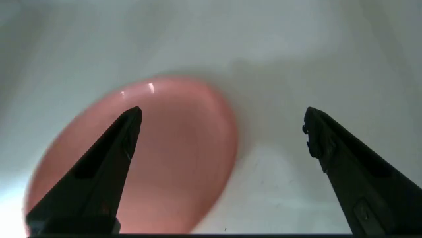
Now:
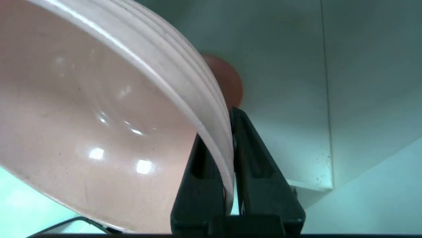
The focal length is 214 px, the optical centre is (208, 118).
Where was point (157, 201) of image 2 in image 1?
out of view
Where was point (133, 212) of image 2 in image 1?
out of view
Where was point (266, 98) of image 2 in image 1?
[285, 155]
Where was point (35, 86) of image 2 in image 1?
out of view
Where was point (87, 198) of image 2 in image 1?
out of view
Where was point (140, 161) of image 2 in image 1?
out of view
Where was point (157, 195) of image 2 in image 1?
out of view
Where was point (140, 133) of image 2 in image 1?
out of view
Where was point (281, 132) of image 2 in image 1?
out of view
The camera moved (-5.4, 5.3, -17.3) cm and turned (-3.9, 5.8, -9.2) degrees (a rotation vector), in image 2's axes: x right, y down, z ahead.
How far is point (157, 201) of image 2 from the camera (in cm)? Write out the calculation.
Match in image 1: out of view, so can't triangulate
Estimated depth ≈ 15.1 cm
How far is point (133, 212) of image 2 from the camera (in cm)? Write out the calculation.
Match in image 1: out of view, so can't triangulate
Estimated depth ≈ 15.3 cm
